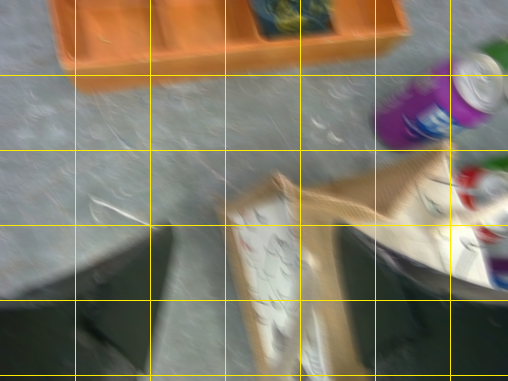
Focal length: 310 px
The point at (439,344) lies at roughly 64 mm from the camera.
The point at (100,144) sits 289 mm from the camera.
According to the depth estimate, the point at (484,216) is 175 mm from the camera.
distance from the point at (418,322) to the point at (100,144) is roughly 296 mm
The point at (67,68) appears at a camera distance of 247 mm.
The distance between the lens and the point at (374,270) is 99 mm.
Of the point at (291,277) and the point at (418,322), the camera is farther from the point at (291,277).
